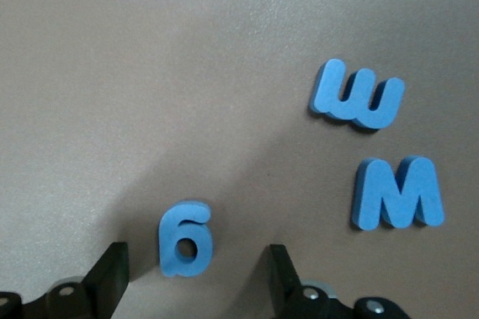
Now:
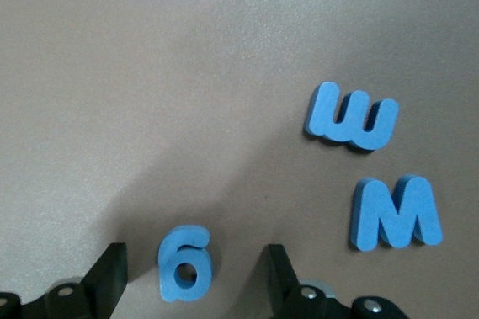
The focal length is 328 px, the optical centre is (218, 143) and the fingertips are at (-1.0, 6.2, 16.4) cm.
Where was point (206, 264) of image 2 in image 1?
[207, 240]
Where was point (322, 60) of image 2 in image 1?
[329, 37]
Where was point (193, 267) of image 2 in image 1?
[193, 242]
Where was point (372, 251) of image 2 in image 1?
[373, 231]
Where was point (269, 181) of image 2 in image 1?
[272, 158]
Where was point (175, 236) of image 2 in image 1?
[176, 210]
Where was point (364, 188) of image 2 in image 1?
[367, 167]
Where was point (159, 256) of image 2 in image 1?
[159, 234]
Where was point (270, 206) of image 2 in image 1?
[273, 184]
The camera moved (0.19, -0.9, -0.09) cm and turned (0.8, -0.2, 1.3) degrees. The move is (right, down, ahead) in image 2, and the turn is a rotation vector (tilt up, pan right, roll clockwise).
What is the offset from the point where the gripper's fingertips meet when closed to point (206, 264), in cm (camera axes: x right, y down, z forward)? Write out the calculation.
Same point in image 1: (207, 240)
Lens distortion: small
Without the rotation = (207, 240) rotated by (-0.8, 0.2, -1.3) degrees = (210, 245)
Parallax in y = 245 - 264 = -19 px
Pixels from centre = 245 - 143 = 102 px
Depth = (focal length * move down - pixels from centre * move ahead) / parallax = (328 * (-0.9) - 102 * (-0.09)) / (-19) = (-295.2 - (-9.18)) / (-19) = -286.02 / (-19) = 15.1 cm
Right of the camera = (x - centre x) * depth / focal length = (206 - 218) * 15.1 / 328 = -0.6 cm
Down from the camera = (y - centre y) * depth / focal length = (264 - 143) * 15.1 / 328 = 5.6 cm
Offset = (right, down, depth) - fingertips = (-0.6, 5.6, 15.1) - (-1.0, 6.2, 16.4) = (0.4, -0.6, -1.3) cm
Between the fingers? yes
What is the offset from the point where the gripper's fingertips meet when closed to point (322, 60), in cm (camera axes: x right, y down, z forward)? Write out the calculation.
Same point in image 1: (329, 37)
Lens distortion: small
Without the rotation = (329, 37) rotated by (-0.8, 0.2, -1.3) degrees = (327, 39)
Parallax in y = 39 - 60 = -21 px
Pixels from centre = 39 - 143 = -104 px
Depth = (focal length * move down - pixels from centre * move ahead) / parallax = (328 * (-0.9) - (-104) * (-0.09)) / (-21) = (-295.2 - 9.36) / (-21) = -304.56 / (-21) = 14.5 cm
Right of the camera = (x - centre x) * depth / focal length = (322 - 218) * 14.5 / 328 = 4.6 cm
Down from the camera = (y - centre y) * depth / focal length = (60 - 143) * 14.5 / 328 = -3.7 cm
Offset = (right, down, depth) - fingertips = (4.6, -3.7, 14.5) - (-1.0, 6.2, 16.4) = (5.6, -9.9, -1.9) cm
Between the fingers? no
